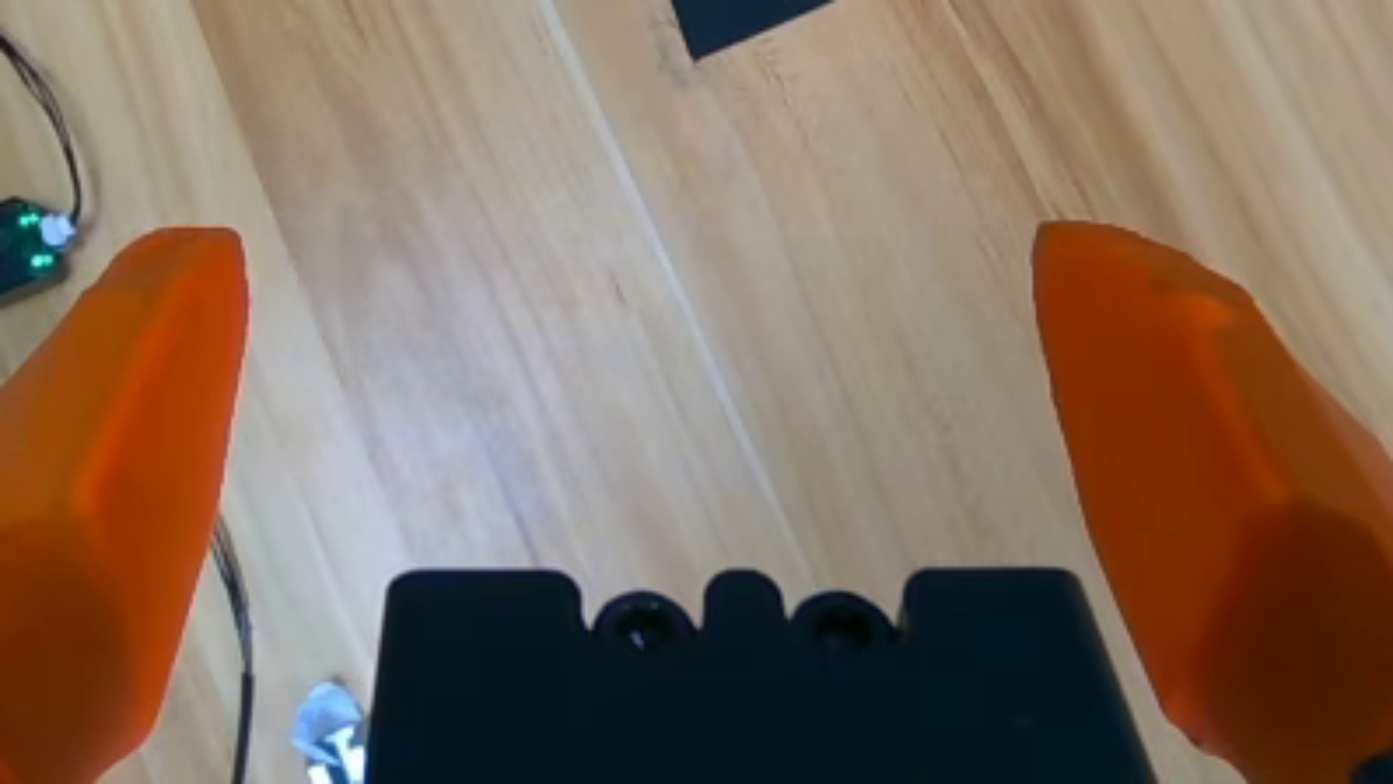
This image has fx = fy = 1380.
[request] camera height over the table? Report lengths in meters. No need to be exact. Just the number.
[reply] 0.35
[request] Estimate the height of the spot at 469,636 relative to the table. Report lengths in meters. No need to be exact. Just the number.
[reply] 0.27
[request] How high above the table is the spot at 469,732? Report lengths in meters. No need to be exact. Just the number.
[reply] 0.28
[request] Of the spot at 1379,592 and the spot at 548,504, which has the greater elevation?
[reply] spot at 1379,592
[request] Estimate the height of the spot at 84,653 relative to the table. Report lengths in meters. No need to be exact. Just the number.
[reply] 0.25
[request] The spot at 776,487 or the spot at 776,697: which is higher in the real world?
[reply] spot at 776,697
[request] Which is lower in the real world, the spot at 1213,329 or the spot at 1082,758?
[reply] spot at 1213,329
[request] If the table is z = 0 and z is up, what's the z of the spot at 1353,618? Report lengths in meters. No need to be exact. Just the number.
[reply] 0.25
